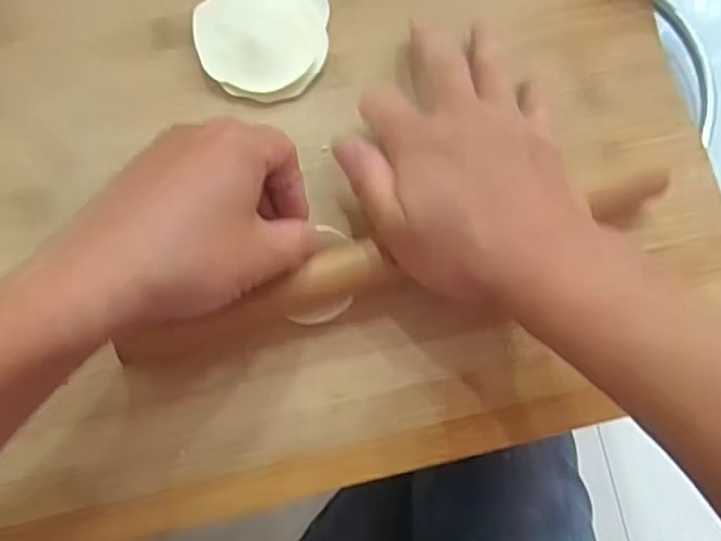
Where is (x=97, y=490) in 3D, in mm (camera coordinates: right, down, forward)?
(-134, 112, 290)

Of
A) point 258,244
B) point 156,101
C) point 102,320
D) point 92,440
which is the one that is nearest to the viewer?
point 102,320

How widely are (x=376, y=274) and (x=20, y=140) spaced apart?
0.215m

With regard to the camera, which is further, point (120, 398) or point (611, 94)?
point (611, 94)

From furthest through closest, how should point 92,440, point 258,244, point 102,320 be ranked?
point 92,440 → point 258,244 → point 102,320

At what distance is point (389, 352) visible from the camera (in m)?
0.327

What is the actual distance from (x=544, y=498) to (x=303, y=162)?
287mm

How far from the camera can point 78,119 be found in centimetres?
34.5

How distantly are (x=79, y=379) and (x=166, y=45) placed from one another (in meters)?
0.201

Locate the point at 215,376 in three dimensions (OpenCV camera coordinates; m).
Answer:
(-0.077, 0.056, 0.312)

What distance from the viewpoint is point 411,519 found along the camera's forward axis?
48.4 cm

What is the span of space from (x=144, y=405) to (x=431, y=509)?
0.864 ft

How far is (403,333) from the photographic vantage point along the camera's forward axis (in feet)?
1.079

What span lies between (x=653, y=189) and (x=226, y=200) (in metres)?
0.232

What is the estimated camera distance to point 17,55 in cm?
34.9

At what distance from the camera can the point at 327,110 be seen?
361mm

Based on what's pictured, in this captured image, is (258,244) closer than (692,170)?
Yes

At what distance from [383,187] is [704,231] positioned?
194 mm

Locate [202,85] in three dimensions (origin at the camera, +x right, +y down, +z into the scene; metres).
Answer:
(-0.092, -0.106, 0.358)

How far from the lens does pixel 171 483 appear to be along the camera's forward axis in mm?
297

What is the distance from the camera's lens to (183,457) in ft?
0.985

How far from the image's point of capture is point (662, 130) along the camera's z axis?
377 mm
